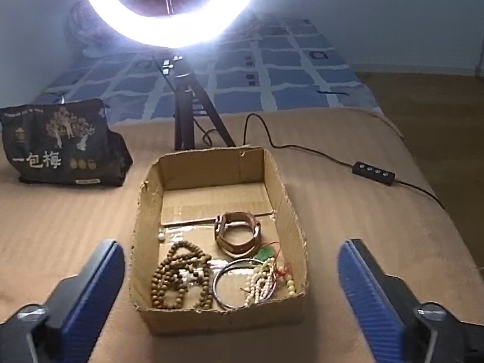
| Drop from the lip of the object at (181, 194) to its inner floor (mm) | 55 |
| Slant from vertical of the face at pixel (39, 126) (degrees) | 8 |
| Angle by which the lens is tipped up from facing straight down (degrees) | 52 |
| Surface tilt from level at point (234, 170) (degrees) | 82 |
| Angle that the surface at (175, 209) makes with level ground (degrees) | 4 |
